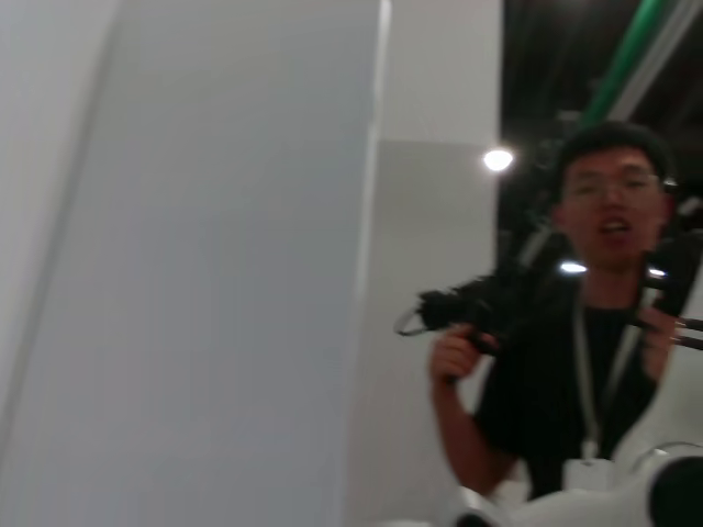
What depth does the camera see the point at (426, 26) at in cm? 171.4
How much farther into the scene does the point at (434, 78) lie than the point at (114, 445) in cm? 91.4
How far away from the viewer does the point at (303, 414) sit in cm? 74.0
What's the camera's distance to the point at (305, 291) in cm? 78.9
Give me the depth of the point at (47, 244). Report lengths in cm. 82.8
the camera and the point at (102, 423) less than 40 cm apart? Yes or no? no
